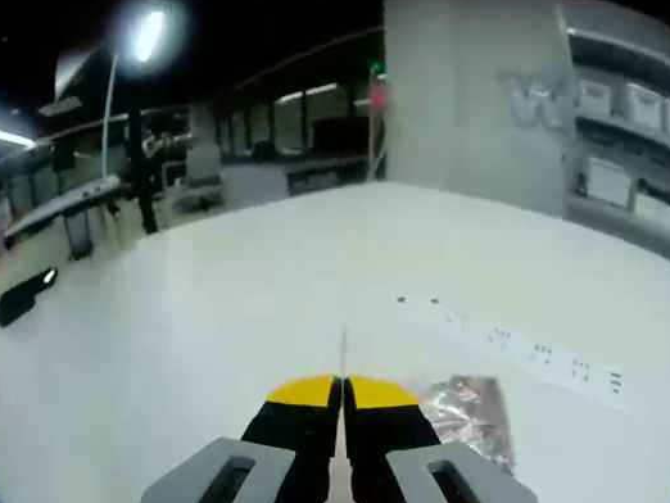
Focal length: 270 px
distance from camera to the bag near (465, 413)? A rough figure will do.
5 inches.

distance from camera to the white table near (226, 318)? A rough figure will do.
10 inches.

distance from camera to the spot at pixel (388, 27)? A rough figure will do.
77 inches.

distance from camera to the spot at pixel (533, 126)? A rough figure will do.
66 inches.

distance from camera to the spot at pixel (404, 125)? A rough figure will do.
89 inches.

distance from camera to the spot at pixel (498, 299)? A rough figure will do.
10 inches.

